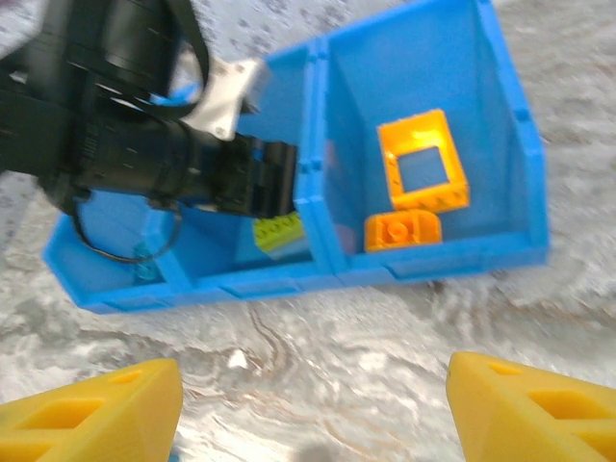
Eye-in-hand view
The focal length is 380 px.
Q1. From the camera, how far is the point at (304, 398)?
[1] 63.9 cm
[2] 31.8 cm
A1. 2

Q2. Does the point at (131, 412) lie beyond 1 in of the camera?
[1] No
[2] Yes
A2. 2

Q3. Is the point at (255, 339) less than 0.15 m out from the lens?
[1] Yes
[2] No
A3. 2

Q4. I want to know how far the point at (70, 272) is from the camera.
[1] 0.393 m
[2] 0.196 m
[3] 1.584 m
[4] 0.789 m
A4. 1

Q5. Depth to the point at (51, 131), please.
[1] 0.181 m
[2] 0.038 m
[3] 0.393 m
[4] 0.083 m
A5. 1

